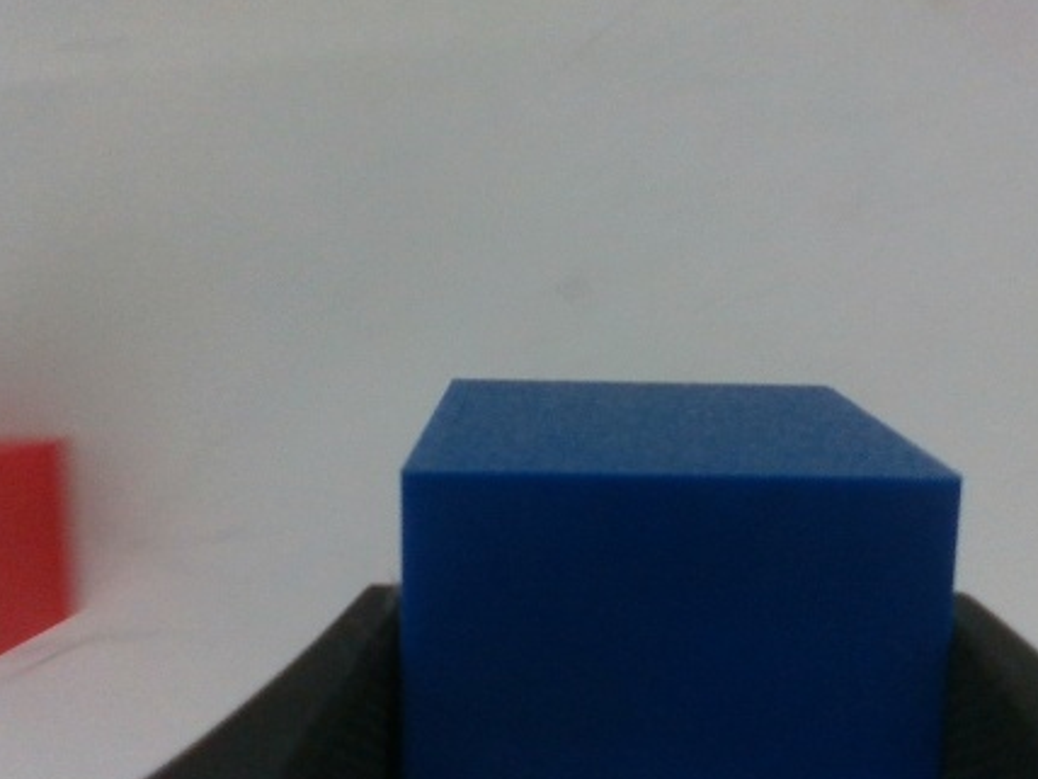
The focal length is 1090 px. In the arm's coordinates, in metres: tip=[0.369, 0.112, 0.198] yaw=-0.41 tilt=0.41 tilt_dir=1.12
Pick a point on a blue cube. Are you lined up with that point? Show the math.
Blue cube: at (677, 588)
Where the gripper would land: (650, 680)
Gap right in the picture: about 0.002 m
Gap up in the picture: about 0.012 m
Picture right, in the arm's axes = (cos(yaw), sin(yaw)) = (cos(-0.41), sin(-0.41)) = (0.917, -0.399)
Picture up, in the arm's axes = (-sin(yaw), cos(yaw)) = (0.399, 0.917)
Move = gap right * picture right + gap up * picture up = 0.002 * (0.917, -0.399) + 0.012 * (0.399, 0.917) = (0.007, 0.010) m
New position = tip + move = (0.369, 0.112) + (0.007, 0.010) = (0.376, 0.122) m
Length of the move = sqrt(0.007^2 + 0.010^2) = 0.012 m
Lined up (within 0.02 m)? 0.012 < 0.02, so yes
